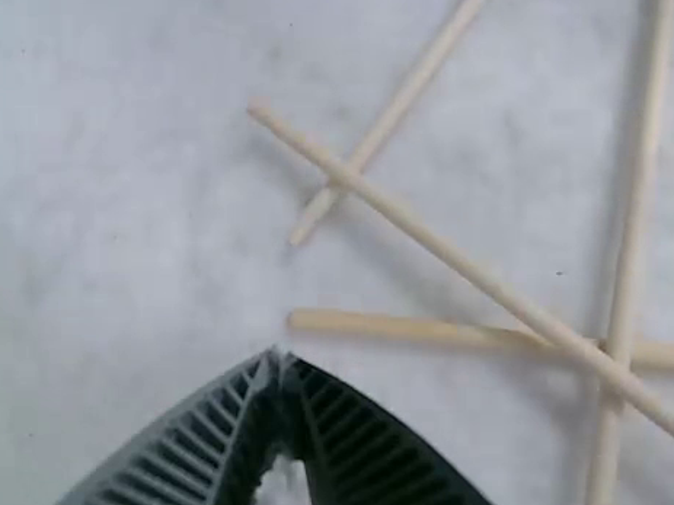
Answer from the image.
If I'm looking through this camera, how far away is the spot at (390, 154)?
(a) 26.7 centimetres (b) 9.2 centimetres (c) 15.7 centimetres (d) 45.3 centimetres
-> c
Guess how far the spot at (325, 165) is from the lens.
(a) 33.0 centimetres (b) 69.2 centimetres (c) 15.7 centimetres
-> c
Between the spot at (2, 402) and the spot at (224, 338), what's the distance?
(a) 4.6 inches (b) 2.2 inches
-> b
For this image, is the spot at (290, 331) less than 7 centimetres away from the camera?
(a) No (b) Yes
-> a
